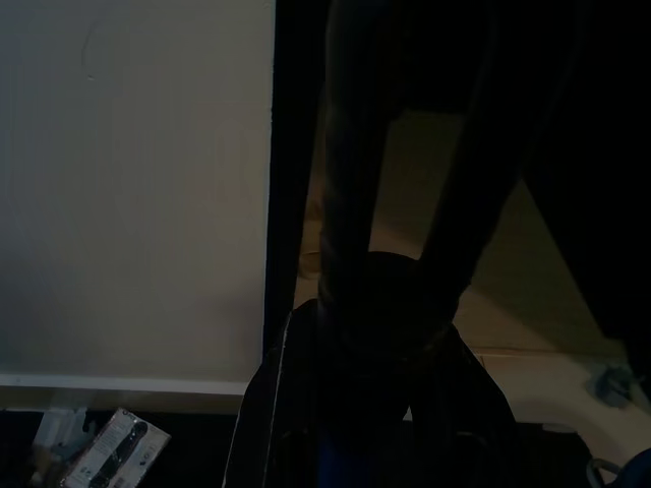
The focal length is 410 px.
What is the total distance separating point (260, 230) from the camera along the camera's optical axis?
14.32 inches

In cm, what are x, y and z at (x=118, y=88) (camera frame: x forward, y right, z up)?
(26.3, -13.3, 9.7)

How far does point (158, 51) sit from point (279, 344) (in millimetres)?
233

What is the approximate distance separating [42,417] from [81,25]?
622 millimetres

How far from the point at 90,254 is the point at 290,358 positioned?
378 millimetres

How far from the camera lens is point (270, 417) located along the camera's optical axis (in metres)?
0.065

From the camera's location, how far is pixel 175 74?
0.257 metres

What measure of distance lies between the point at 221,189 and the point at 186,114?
6.9cm

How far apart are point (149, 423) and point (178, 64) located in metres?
0.559

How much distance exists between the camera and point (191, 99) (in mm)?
269

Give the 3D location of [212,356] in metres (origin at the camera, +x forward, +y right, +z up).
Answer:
(0.542, -0.149, -0.156)

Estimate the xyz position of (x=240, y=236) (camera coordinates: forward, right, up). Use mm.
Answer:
(369, -76, 3)

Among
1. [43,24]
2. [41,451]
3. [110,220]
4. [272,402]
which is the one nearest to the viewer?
[272,402]

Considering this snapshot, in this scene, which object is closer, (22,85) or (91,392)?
(22,85)

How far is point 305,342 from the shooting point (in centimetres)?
7.7

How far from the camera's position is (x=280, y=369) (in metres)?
0.072

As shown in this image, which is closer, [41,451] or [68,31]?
[68,31]

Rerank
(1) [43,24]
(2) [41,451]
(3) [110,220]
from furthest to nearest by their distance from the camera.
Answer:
(2) [41,451], (3) [110,220], (1) [43,24]

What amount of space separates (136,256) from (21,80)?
0.577 ft

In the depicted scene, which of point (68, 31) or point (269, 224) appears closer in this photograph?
point (68, 31)

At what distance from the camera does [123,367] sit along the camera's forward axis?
1.861 feet

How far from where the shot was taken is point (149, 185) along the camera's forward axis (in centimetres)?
32.4

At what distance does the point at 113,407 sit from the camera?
63.0 centimetres
